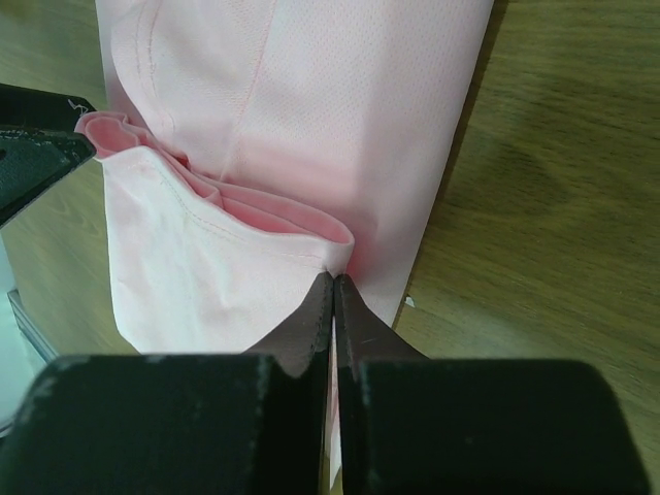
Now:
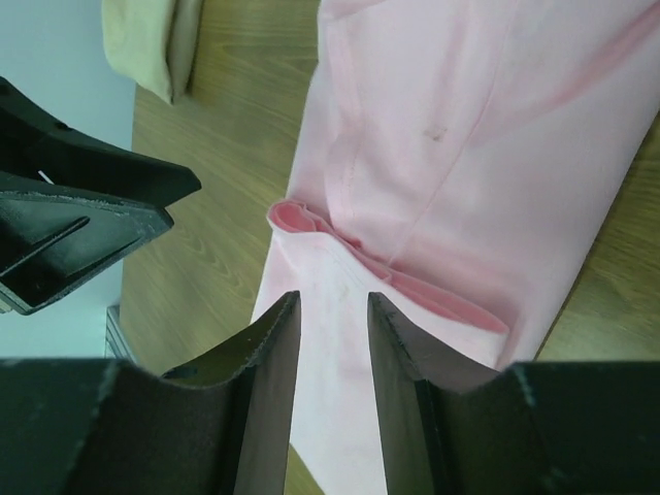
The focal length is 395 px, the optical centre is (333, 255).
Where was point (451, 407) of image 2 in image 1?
on the gripper
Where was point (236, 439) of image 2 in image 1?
on the gripper
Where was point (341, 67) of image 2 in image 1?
out of view
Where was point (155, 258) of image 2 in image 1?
[27, 228]
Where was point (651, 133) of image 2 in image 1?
out of view
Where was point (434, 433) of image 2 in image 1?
on the gripper
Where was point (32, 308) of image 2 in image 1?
out of view
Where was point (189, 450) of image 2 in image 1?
on the gripper
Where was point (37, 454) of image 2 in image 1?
on the gripper
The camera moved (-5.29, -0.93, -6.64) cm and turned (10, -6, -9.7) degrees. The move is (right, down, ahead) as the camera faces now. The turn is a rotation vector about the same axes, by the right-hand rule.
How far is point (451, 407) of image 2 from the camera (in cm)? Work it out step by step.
Match in image 1: it moves with the camera, so can't triangulate
Estimated depth ≈ 5.2 cm
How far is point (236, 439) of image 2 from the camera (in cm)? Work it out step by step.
Match in image 1: it moves with the camera, so can't triangulate
Estimated depth ≈ 6.8 cm
